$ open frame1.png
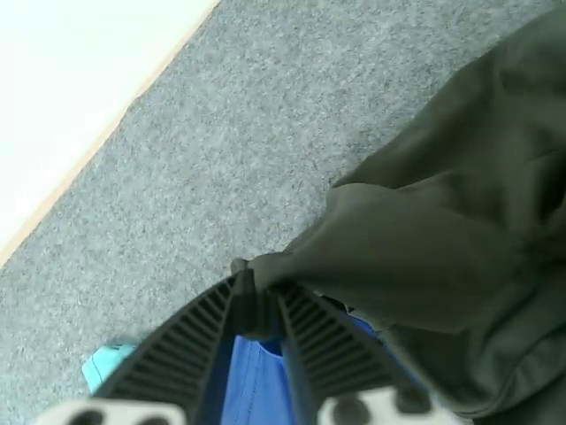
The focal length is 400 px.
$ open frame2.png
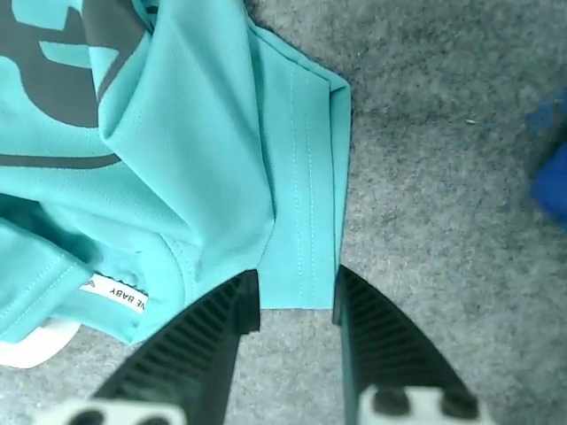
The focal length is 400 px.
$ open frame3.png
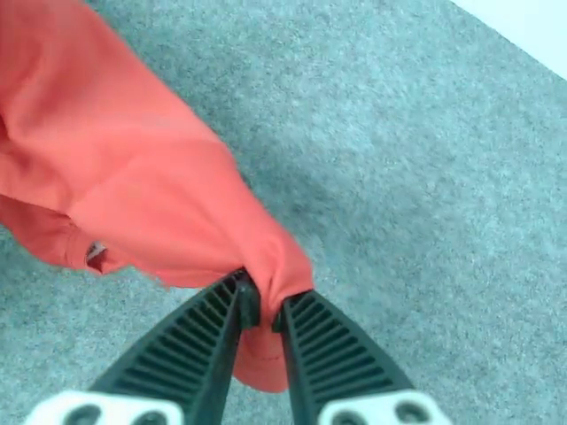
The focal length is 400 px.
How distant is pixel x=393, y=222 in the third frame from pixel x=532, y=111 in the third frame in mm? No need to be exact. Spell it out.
one hundred ninety-three millimetres
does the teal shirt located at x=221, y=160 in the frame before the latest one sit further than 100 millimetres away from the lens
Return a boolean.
true
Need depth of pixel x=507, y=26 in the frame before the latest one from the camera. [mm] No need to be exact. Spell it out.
one hundred sixty-two millimetres
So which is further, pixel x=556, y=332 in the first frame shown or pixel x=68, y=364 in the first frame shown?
pixel x=68, y=364 in the first frame shown
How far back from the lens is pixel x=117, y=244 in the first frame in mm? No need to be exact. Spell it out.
four hundred six millimetres
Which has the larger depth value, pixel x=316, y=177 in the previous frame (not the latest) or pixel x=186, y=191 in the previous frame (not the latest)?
pixel x=316, y=177 in the previous frame (not the latest)
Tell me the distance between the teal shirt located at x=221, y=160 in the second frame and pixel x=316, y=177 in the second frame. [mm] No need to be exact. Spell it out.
forty-six millimetres
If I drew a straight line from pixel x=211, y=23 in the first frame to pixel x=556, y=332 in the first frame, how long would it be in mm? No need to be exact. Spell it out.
three hundred seventy-one millimetres
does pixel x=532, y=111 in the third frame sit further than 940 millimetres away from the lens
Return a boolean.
false
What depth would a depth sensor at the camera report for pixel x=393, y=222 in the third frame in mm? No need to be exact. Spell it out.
three hundred thirty-two millimetres
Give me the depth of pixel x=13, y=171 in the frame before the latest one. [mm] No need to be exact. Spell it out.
one hundred forty-two millimetres
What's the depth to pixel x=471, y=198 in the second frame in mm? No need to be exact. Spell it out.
one hundred eighty-four millimetres
